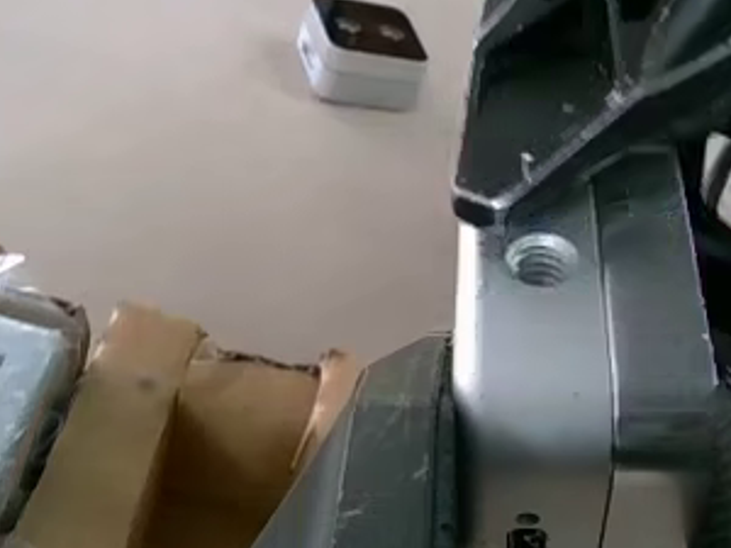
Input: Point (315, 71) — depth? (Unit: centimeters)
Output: Somewhere near 35.0 centimeters.
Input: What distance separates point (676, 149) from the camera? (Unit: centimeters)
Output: Its depth is about 10.2 centimeters.
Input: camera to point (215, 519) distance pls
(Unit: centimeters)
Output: 20.1 centimeters or so.
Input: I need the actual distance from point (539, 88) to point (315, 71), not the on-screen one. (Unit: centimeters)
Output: Around 25.8 centimeters.
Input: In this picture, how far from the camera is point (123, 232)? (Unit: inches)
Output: Looks like 10.7 inches.
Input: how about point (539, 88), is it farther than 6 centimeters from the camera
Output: Yes
